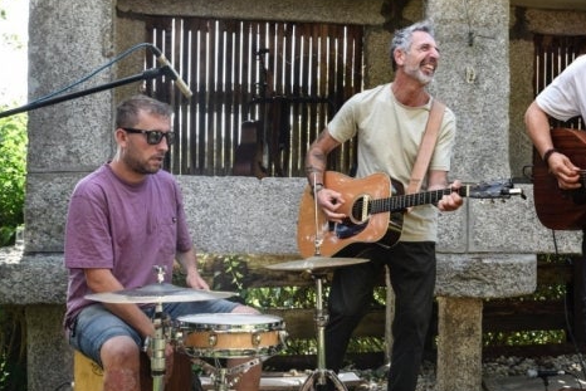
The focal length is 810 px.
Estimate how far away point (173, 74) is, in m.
3.463
